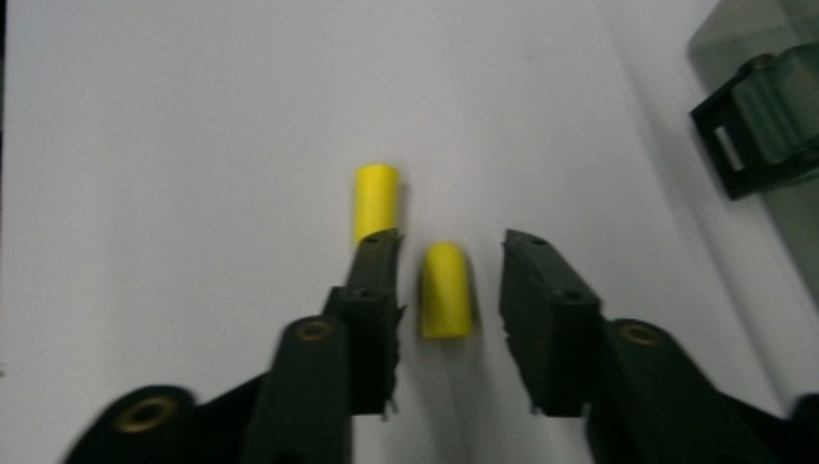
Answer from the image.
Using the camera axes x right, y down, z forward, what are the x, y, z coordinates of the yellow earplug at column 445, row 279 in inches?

(0.4, 0.5, 4.1)

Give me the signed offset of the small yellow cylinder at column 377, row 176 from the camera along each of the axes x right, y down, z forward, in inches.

(-0.3, -0.6, 4.4)

